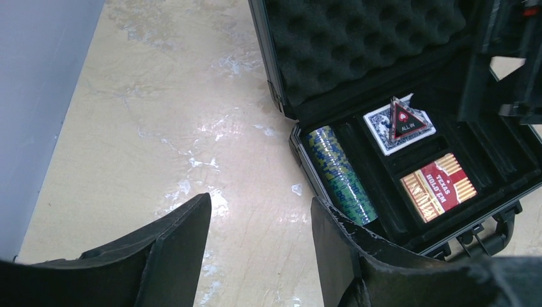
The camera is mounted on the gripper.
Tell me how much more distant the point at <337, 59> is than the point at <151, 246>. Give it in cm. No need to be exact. Something like 27 centimetres.
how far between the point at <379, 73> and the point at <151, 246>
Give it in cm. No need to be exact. I get 38 centimetres.
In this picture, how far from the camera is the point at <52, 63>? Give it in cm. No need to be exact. I'd say 40 centimetres.
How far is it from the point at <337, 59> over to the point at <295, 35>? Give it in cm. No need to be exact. Around 7 centimetres, point to point.
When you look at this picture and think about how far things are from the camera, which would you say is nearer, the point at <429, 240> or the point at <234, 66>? That's the point at <429, 240>.
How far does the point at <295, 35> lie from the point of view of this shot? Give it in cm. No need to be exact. The depth is 31 centimetres.
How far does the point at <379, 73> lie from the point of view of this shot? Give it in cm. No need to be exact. 38 centimetres or so.
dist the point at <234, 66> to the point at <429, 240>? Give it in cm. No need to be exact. Looks like 37 centimetres.
